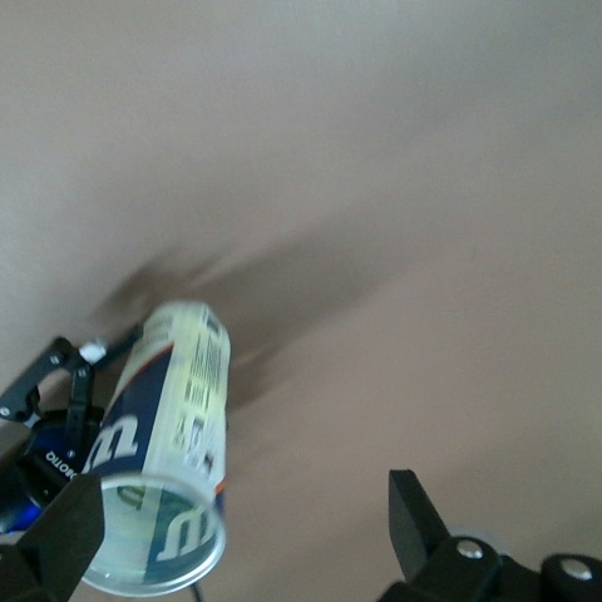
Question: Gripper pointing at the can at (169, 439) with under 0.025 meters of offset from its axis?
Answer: no

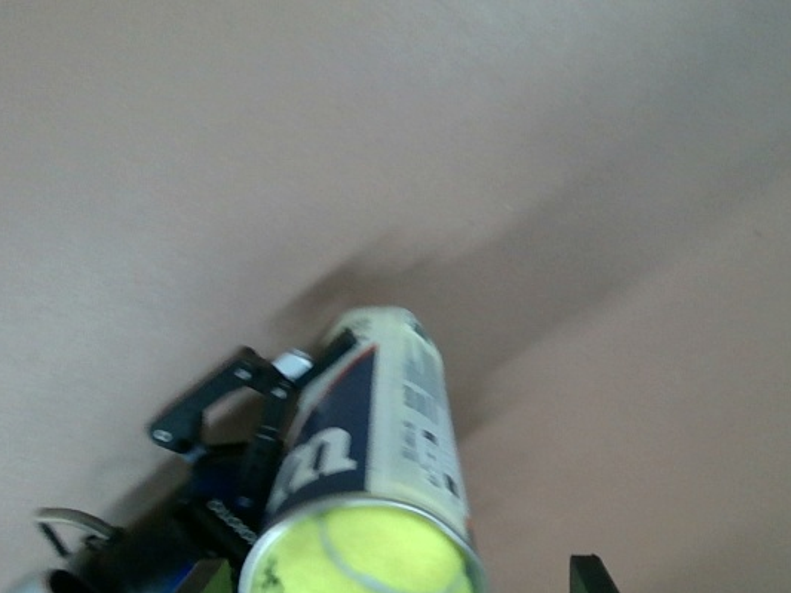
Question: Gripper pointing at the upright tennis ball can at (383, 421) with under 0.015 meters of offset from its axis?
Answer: no

